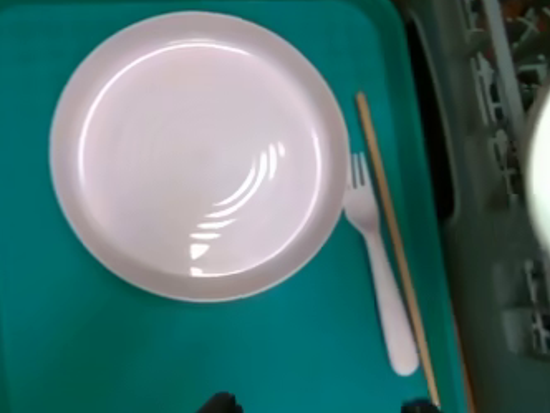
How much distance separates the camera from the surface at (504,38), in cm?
30.7 centimetres

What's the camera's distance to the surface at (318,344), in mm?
366 millimetres

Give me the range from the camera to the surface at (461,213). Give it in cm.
36.6 centimetres

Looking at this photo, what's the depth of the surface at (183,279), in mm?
348 millimetres

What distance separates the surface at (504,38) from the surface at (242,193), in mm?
188 millimetres

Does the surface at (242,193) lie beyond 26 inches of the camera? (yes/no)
No

